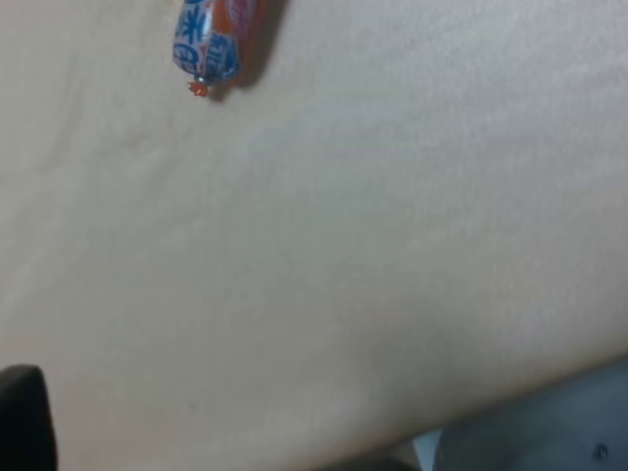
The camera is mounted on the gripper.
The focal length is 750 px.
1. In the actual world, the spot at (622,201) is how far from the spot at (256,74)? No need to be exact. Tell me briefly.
Straight-line distance, the spot at (622,201) to the spot at (256,74): 15 centimetres.
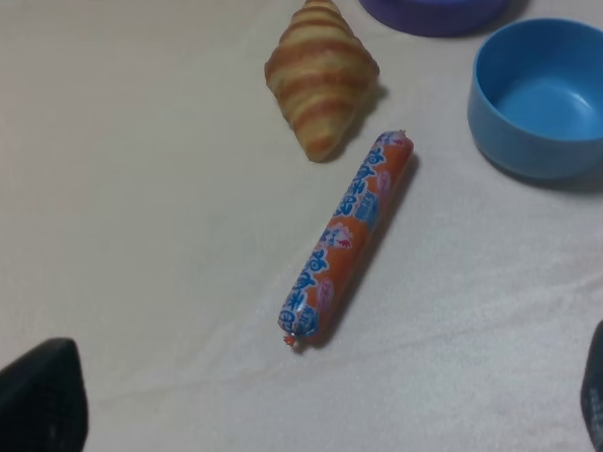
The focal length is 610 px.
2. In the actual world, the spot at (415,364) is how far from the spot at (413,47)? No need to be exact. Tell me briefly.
Straight-line distance, the spot at (415,364) to the spot at (413,47): 27 centimetres.
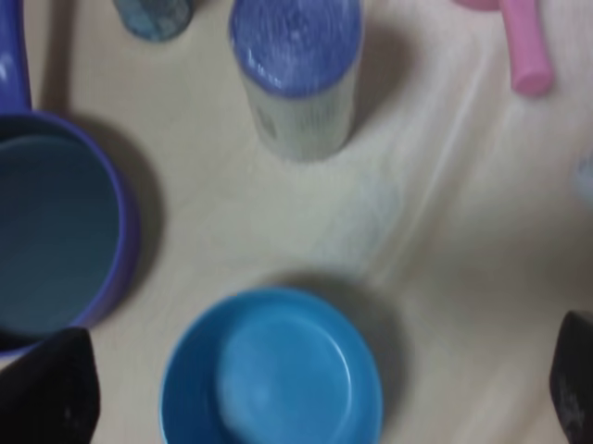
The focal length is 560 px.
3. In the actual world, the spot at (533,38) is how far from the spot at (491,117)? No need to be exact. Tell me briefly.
Straight-line distance, the spot at (533,38) to the spot at (491,117): 5 centimetres.
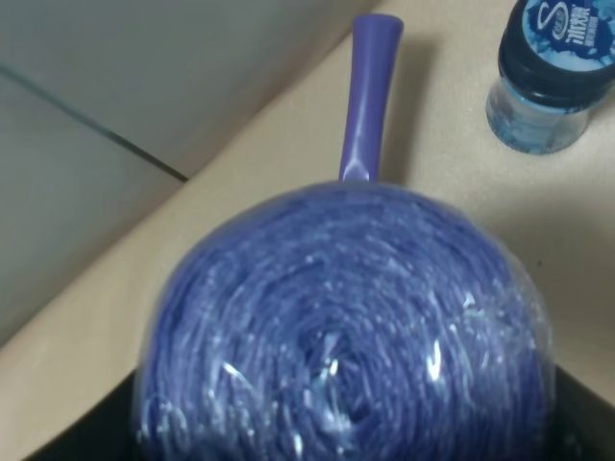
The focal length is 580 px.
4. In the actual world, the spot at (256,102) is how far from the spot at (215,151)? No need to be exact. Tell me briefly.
Straight-line distance, the spot at (256,102) to the spot at (215,151): 4 centimetres.
